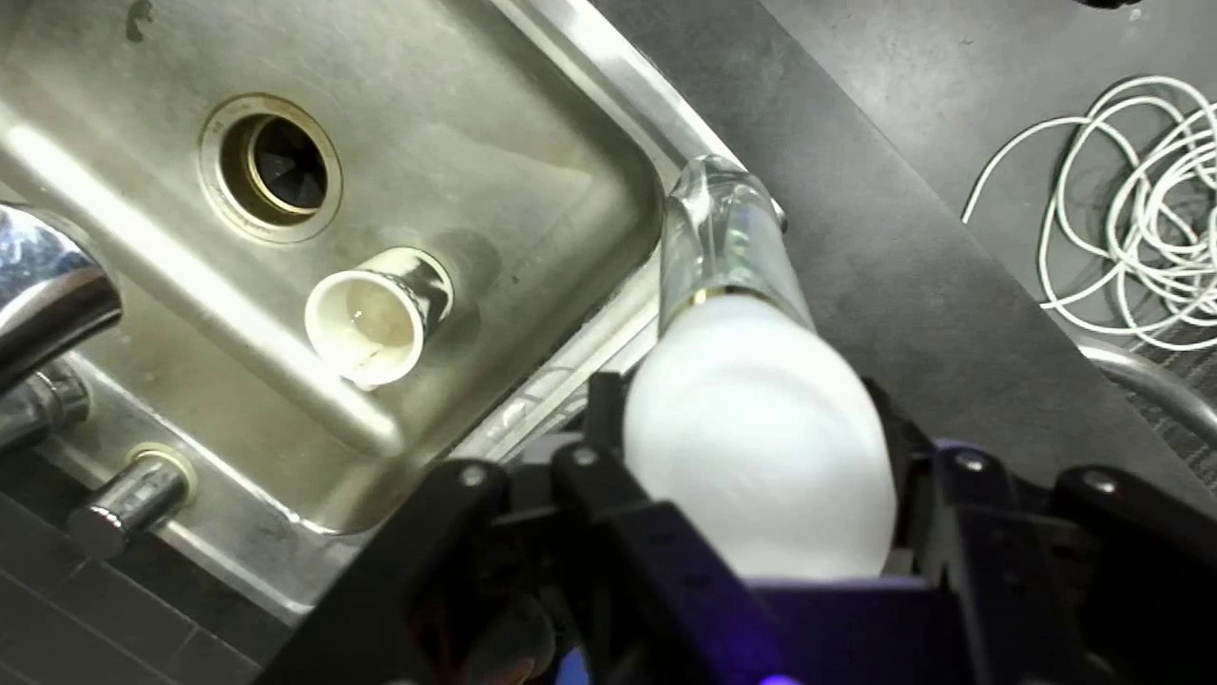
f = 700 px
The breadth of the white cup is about 10.9 centimeters.
